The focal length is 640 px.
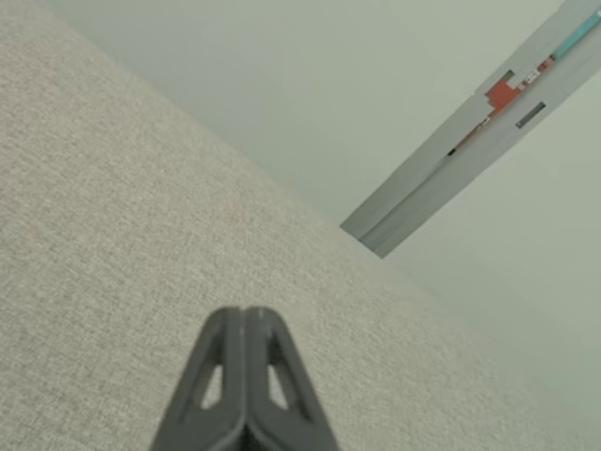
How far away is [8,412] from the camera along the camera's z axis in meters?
0.182

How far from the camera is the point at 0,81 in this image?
306 millimetres

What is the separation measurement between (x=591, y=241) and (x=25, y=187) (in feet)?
2.368

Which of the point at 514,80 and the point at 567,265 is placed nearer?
the point at 514,80

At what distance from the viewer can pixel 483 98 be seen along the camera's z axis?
2.411ft

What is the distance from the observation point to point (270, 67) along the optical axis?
72.4cm

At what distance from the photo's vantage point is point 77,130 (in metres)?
0.317

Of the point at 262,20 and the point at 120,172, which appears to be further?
the point at 262,20

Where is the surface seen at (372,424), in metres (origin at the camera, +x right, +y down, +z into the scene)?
(0.034, 0.095, 0.301)

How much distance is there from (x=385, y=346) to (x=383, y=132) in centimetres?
42.8

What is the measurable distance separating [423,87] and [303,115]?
0.133 m

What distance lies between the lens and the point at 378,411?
0.312 metres

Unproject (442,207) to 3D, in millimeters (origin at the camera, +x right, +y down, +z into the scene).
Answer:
(169, -20, 797)

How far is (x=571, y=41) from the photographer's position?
70.5 centimetres

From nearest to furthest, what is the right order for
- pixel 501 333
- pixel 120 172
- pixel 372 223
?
pixel 120 172 < pixel 372 223 < pixel 501 333

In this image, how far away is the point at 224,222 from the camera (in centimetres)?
34.6

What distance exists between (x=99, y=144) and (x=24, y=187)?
69mm

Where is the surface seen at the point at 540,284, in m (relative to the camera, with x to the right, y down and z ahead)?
(0.302, 0.077, 0.841)

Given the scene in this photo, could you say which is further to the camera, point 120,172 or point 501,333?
point 501,333

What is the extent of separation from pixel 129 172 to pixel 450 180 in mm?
530

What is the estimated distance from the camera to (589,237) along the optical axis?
80.7 centimetres

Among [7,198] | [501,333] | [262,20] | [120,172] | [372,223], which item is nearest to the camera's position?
[7,198]

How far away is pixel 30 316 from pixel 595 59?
66.9 cm
